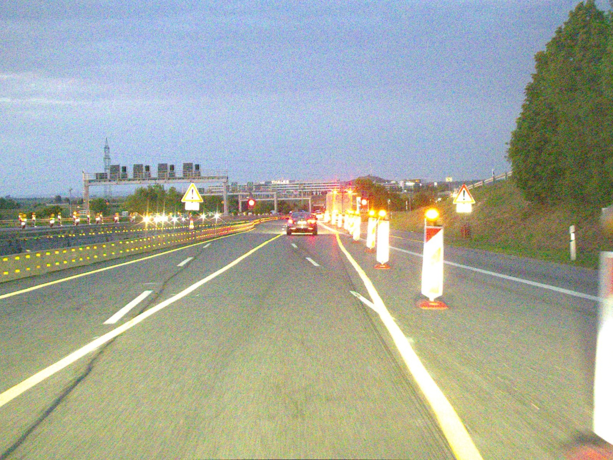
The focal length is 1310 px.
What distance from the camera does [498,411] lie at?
32.6 feet

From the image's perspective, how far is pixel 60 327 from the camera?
16.7 meters

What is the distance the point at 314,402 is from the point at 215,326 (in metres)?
6.64

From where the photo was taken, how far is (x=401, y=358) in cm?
1330

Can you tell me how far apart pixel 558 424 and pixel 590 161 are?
48.3 meters

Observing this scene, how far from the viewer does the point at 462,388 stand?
11150 millimetres

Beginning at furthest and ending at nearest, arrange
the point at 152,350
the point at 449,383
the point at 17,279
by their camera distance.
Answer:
the point at 17,279 > the point at 152,350 > the point at 449,383

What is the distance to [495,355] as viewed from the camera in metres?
13.6

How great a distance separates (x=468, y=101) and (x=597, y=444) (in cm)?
1221

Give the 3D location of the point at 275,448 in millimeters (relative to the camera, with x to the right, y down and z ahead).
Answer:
(-197, 1370, 8301)

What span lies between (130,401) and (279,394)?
1.21m

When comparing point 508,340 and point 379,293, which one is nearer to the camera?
point 508,340

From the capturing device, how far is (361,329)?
1660 centimetres

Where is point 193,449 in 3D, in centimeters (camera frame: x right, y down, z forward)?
(-71, 138, 833)

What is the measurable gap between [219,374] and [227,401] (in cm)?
163

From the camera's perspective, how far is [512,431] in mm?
8981

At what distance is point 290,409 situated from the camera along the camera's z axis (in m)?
9.87

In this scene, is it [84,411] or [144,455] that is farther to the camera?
[84,411]

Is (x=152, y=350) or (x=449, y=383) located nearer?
(x=449, y=383)

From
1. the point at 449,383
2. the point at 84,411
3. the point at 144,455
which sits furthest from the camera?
the point at 449,383

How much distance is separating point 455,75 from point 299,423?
11793 millimetres

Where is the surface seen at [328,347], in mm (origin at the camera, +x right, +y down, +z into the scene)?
(246, 1286, 14474)

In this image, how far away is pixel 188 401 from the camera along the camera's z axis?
33.9 ft
